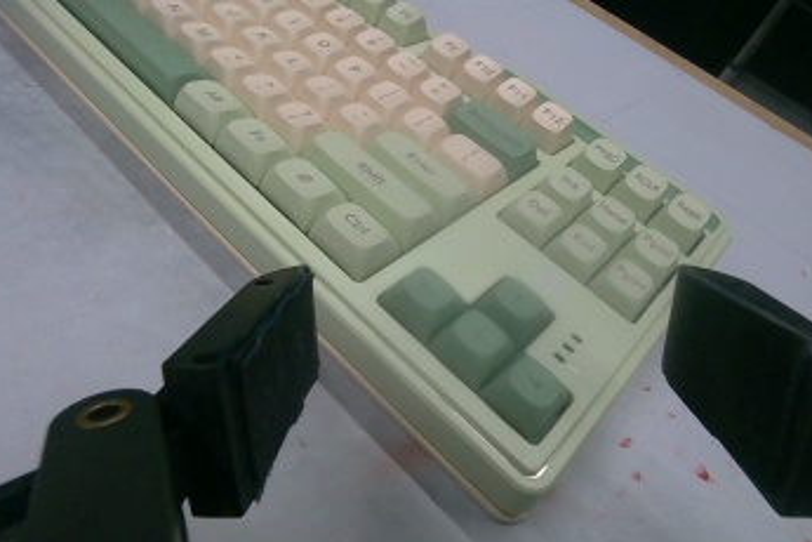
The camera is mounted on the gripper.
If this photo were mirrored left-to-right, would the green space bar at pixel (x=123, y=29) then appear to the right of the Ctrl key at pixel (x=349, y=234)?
yes

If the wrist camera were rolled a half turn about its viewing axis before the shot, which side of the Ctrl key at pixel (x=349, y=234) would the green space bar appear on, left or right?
right

